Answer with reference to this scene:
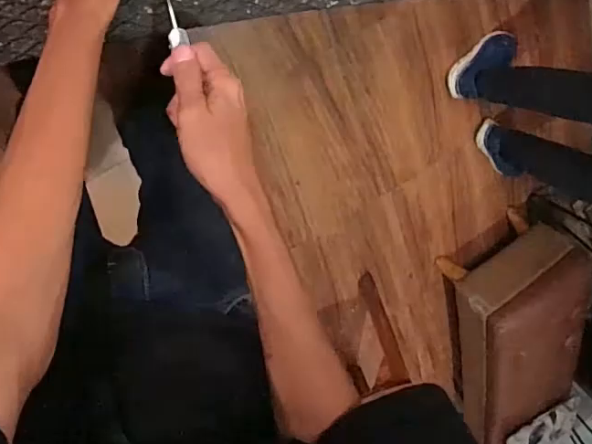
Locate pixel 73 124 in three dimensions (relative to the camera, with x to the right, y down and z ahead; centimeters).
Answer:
(-14.2, -6.3, 33.6)

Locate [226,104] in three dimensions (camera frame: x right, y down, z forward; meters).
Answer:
(-0.050, -0.086, 0.404)

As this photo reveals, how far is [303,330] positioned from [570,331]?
1.787 m

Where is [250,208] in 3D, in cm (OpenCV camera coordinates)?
(-3.2, -1.0, 39.9)

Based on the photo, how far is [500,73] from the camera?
64.41 inches

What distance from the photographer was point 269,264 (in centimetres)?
40.0

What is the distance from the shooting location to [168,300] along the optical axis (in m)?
0.553

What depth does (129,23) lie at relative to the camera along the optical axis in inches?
17.70

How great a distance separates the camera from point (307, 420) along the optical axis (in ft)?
1.307

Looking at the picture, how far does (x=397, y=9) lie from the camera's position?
4.601ft

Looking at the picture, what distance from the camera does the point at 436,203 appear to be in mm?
1775

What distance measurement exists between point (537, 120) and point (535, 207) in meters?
0.328

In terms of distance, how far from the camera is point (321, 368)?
15.75 inches

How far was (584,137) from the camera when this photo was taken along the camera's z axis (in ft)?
6.181
